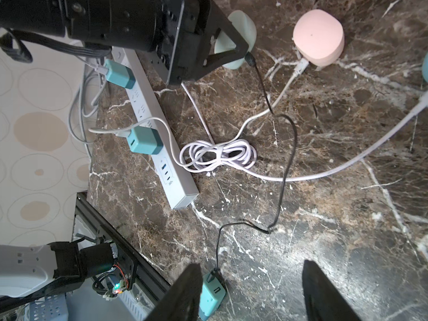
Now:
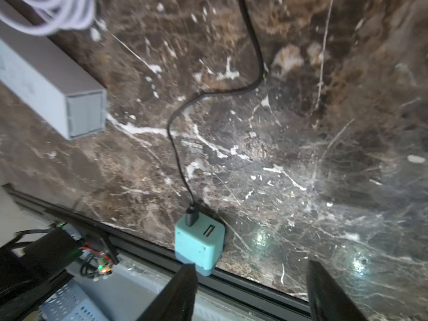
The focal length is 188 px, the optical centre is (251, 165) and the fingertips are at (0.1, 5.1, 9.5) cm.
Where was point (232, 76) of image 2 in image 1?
[258, 222]
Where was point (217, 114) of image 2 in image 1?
[246, 232]
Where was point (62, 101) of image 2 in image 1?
[183, 196]
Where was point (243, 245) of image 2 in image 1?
[231, 310]
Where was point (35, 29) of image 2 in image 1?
[189, 169]
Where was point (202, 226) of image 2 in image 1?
[214, 285]
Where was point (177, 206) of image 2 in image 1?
[202, 266]
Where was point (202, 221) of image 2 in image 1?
[215, 282]
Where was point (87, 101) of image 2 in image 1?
[190, 197]
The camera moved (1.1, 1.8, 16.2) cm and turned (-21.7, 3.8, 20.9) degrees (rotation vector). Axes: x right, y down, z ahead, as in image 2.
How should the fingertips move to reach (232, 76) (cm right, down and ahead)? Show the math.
Match in image 1: (258, 222)
Lens distortion: small, but non-square pixels can throw off triangulation
Depth: about 11.0 cm
Right of the camera: about -1.1 cm
Down from the camera: about -4.9 cm
Offset = (right, down, depth) - fingertips = (-1.1, -4.9, 11.0) - (0.1, 5.1, 9.5) = (-1.2, -10.0, 1.5) cm
Between the fingers? no
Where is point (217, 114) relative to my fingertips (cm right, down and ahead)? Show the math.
Match in image 1: (246, 232)
Lens distortion: small, but non-square pixels can throw off triangulation
Depth: about 12.6 cm
Right of the camera: about -2.2 cm
Down from the camera: about -3.2 cm
Offset = (right, down, depth) - fingertips = (-2.2, -3.2, 12.6) - (0.1, 5.1, 9.5) = (-2.3, -8.3, 3.1) cm
Between the fingers? no
